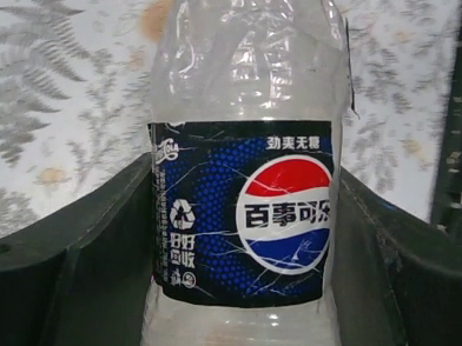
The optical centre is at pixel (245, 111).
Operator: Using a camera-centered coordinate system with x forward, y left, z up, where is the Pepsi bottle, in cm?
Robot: (10.3, -0.1, 0.8)
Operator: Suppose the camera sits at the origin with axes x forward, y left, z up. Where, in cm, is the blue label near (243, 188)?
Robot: (9.9, 0.0, -1.7)
